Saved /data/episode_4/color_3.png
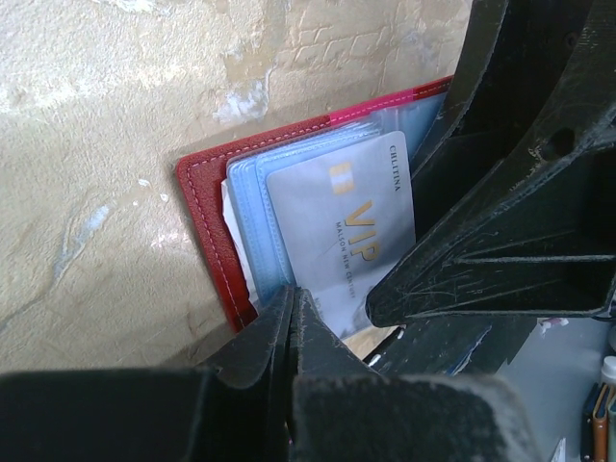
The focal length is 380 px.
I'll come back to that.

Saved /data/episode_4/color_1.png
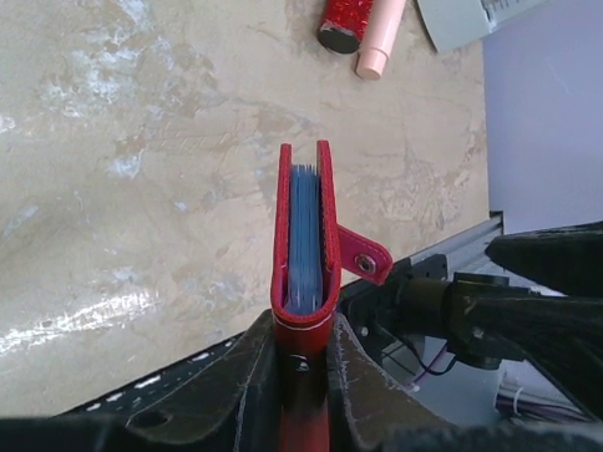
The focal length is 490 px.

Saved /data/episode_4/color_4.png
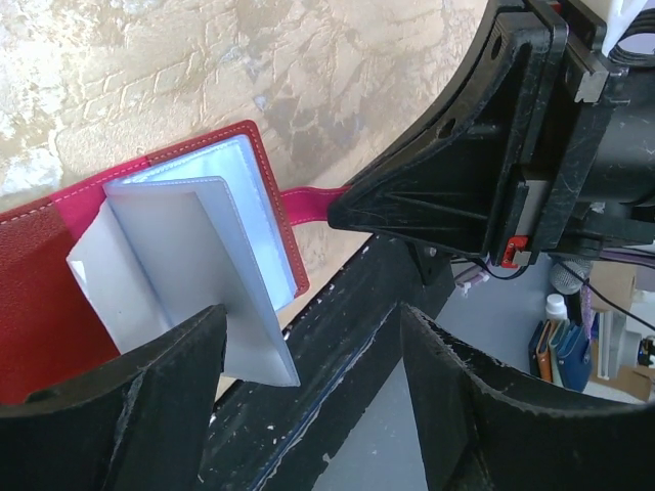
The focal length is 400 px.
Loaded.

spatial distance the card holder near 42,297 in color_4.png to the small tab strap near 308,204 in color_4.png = 12.3 cm
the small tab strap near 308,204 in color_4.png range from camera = 21.3 cm
